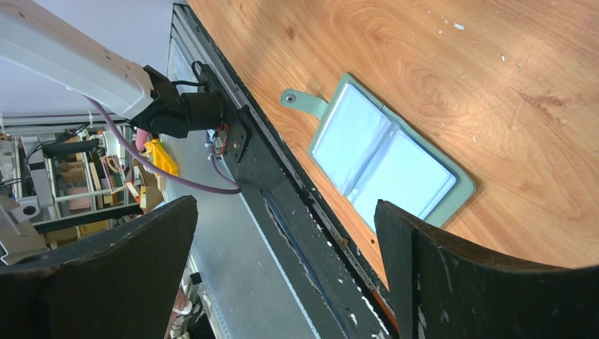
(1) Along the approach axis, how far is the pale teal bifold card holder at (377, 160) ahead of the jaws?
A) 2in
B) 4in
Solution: B) 4in
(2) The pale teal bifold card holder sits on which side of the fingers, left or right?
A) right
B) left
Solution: A) right
